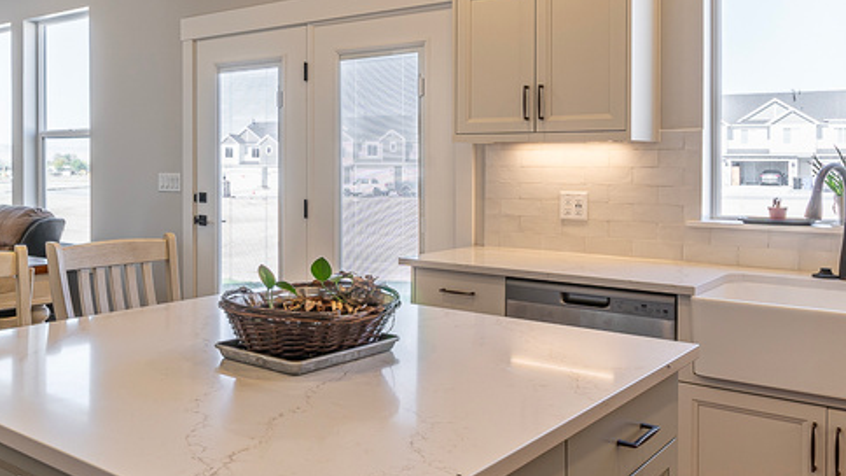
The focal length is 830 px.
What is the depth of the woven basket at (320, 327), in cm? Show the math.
Edges: (218, 304), (396, 309)
Real size: about 32.2 cm
Size in the image = sqrt((396 - 218)^2 + (309 - 304)^2) = 178 px
Distance from the camera = focal length * real size / size in the image = 830 * 32.2 / 178 = 150.1 cm
